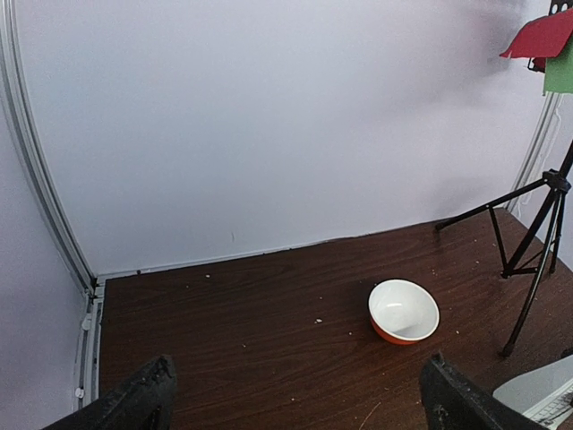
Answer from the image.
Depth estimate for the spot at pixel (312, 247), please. 61.0 cm.
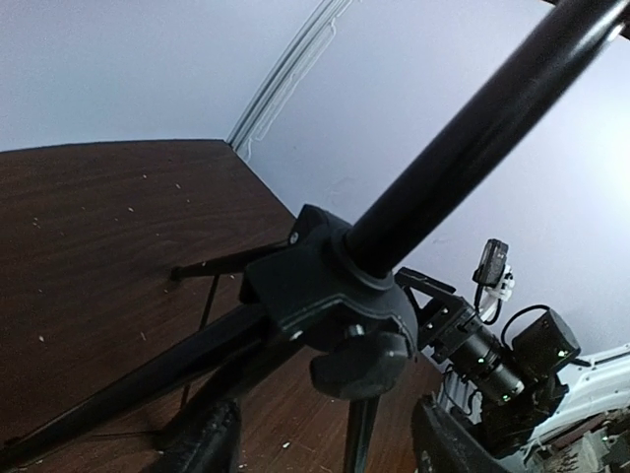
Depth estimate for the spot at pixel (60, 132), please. 36.7 cm.
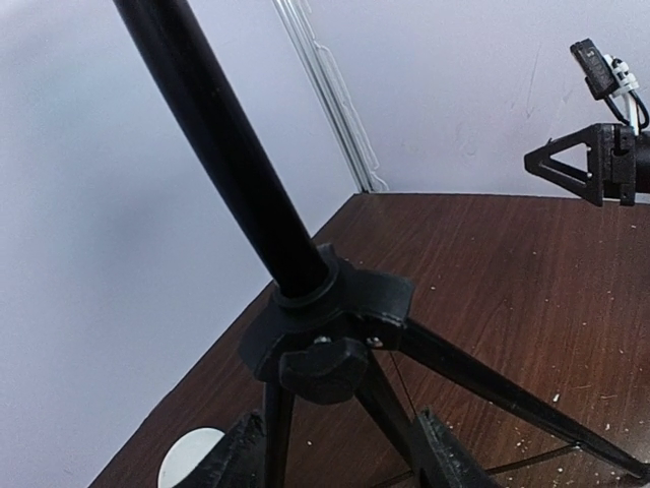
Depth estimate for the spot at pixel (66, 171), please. 37.5 cm.
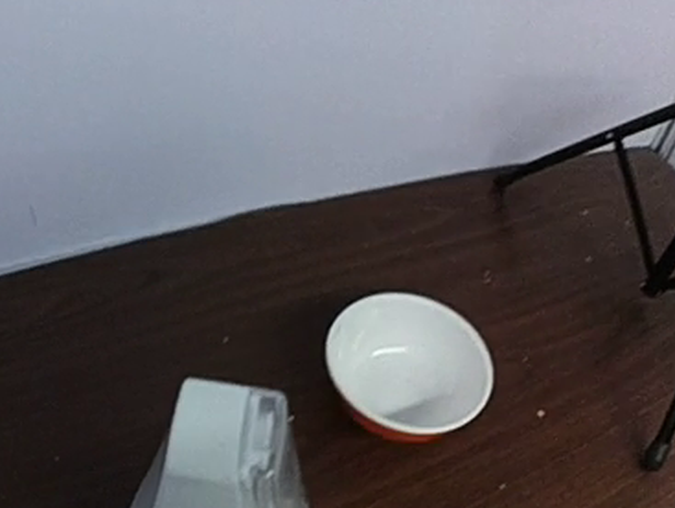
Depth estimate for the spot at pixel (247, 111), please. 51.8 cm.
